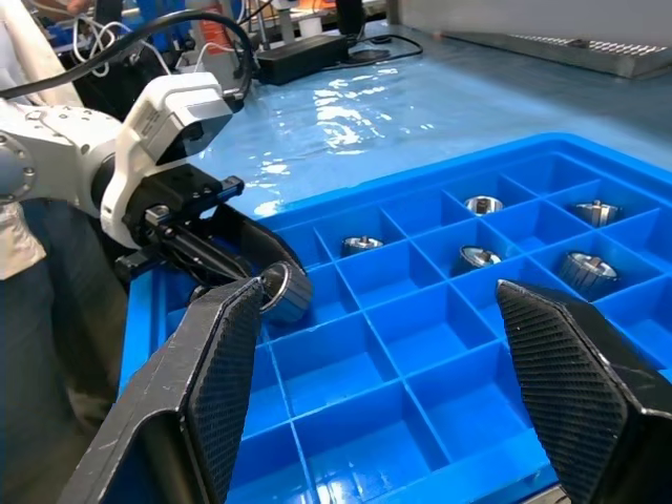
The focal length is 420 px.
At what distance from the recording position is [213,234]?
0.274 m

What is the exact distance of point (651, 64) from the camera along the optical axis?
57.9 centimetres

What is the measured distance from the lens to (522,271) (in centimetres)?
25.0

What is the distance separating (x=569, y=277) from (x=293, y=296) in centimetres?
16.5

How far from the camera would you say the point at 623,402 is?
60 millimetres

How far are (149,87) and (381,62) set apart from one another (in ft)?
2.475

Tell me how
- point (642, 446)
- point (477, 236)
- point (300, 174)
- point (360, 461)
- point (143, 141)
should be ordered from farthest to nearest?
point (300, 174), point (477, 236), point (143, 141), point (360, 461), point (642, 446)

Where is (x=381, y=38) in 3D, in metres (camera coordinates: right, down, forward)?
(0.132, -0.556, 1.035)

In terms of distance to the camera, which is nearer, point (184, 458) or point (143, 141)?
point (184, 458)

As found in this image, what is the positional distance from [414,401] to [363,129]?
44.5 centimetres

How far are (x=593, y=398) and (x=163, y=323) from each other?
8.62 inches

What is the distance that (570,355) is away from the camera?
73 mm

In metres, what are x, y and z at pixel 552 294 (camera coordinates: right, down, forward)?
(0.047, 0.008, 0.086)

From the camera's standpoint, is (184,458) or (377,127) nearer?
(184,458)

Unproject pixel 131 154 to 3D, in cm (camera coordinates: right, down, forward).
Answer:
(-11.5, -5.9, 23.7)

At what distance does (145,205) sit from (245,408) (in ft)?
0.634

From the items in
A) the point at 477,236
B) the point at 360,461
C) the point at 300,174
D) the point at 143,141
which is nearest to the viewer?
the point at 360,461

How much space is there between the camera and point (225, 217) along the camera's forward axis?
271 mm

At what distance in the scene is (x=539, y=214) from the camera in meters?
0.292

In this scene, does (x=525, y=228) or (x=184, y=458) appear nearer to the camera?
(x=184, y=458)

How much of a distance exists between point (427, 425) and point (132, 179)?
20.9cm

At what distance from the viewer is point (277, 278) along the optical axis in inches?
8.90

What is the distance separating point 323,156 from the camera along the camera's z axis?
1.644 feet
